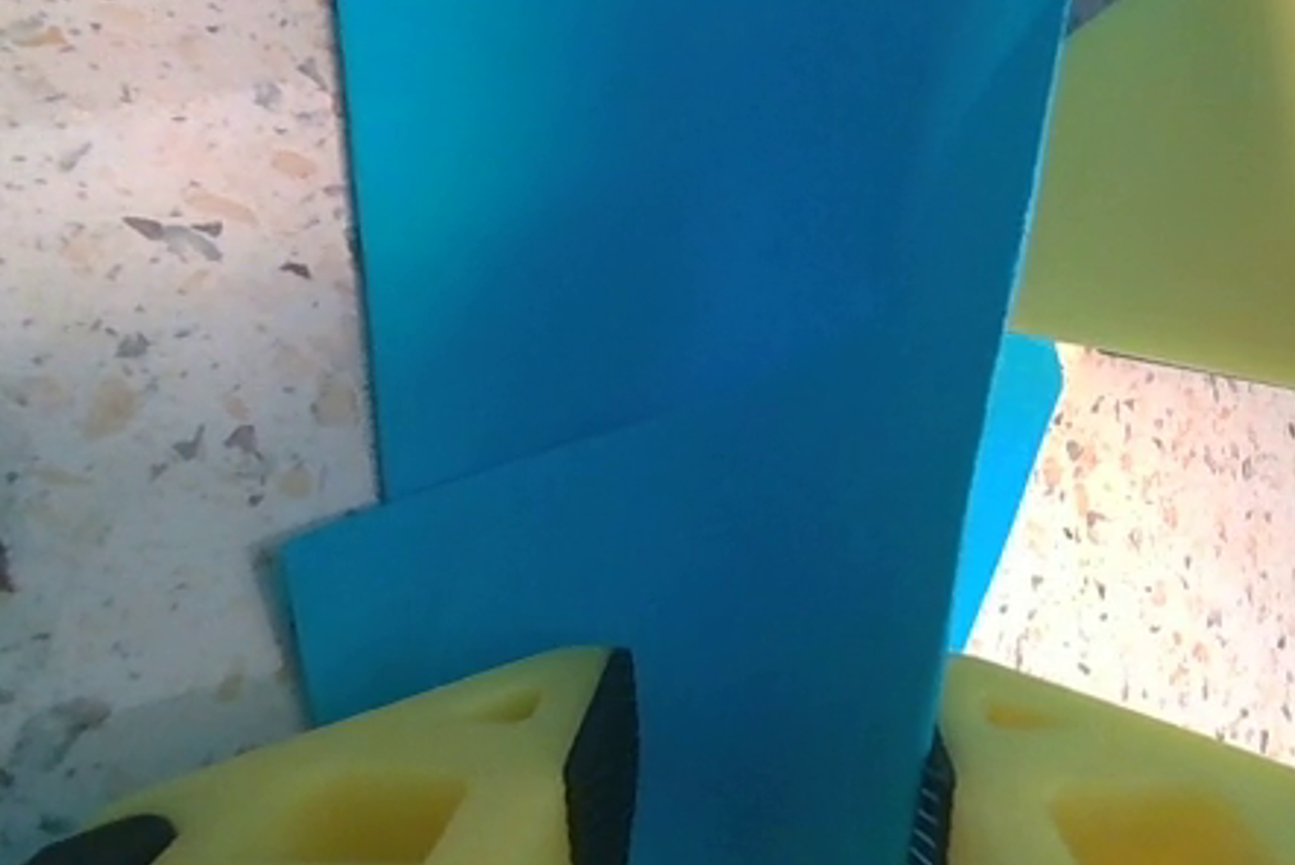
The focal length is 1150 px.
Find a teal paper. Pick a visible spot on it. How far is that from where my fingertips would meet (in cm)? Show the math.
Where the fingertips would meet: pixel (759, 705), depth ≈ 9.3 cm
Teal paper: pixel (766, 359), depth ≈ 11.6 cm
Ahead = object depth - fingertip depth = 11.6 - 9.3 = 2.3 cm
Right of the fingertips ≈ 0.1 cm
Down from the fingertips ≈ -2.7 cm
Total distance = sqrt(ahead^2 + right^2 + down^2) = sqrt(2.3^2 + 0.1^2 + (-2.7)^2) = 3.5 cm
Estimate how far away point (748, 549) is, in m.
0.103
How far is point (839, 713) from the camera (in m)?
0.091
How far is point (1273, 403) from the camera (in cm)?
19.0
